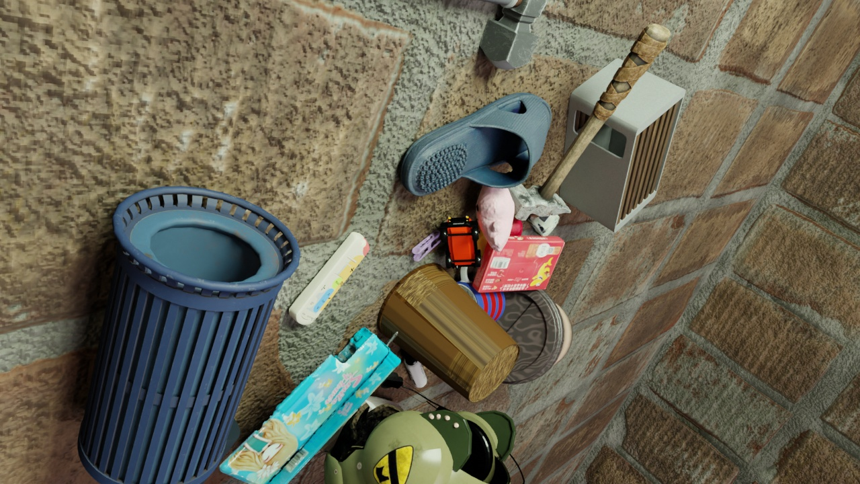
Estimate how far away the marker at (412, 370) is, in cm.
100.9
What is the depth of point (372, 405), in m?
0.925
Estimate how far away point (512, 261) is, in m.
0.918
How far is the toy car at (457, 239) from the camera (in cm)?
85.4
